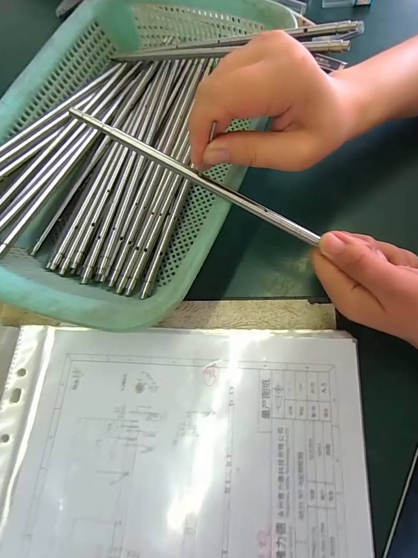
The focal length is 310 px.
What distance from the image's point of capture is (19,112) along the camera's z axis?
0.901 feet

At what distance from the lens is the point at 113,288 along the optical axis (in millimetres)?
271

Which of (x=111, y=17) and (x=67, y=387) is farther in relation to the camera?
(x=111, y=17)

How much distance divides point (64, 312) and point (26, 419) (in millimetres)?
84

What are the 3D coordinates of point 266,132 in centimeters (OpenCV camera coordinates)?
(3.3, -8.3, 15.8)

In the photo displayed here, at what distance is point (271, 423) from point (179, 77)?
12.27 inches

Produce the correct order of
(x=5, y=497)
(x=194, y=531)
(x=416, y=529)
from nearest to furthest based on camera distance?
(x=194, y=531), (x=5, y=497), (x=416, y=529)

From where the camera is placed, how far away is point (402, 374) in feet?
0.742

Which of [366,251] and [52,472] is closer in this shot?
[366,251]

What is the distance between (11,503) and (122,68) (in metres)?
0.361

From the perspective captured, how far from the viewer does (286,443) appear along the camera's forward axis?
0.672 ft

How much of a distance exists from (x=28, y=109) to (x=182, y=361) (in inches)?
10.02

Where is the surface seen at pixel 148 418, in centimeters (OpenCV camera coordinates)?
(-3.5, 8.6, 23.3)

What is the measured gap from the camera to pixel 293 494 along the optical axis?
0.656ft

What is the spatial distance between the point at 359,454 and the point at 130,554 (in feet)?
0.468

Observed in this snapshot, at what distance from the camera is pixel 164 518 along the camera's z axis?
217mm

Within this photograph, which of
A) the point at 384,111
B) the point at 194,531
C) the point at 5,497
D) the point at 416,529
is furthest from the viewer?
the point at 416,529

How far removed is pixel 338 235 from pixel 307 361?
0.085 metres

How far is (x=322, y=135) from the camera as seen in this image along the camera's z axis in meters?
0.154

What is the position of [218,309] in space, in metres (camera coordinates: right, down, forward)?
(0.012, 0.020, 0.262)

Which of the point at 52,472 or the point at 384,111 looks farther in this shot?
the point at 52,472

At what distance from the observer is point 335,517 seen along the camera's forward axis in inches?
7.52

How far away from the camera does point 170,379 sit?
9.12 inches
